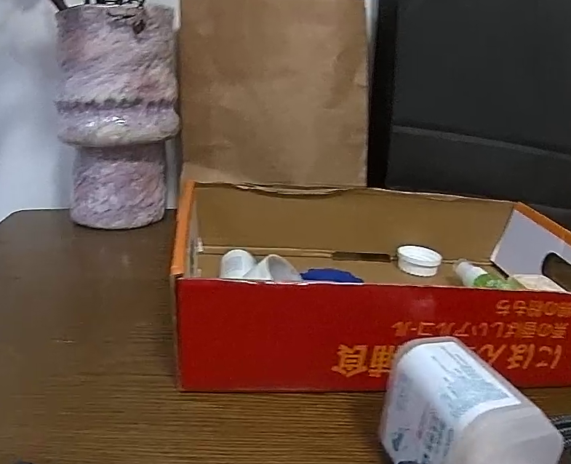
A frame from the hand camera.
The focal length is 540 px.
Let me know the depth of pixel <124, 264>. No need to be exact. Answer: 47 cm.
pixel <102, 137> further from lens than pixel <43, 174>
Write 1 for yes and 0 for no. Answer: 0
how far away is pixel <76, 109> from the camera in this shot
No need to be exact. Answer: 51 cm.
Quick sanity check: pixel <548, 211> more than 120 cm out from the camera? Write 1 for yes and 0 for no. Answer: 0
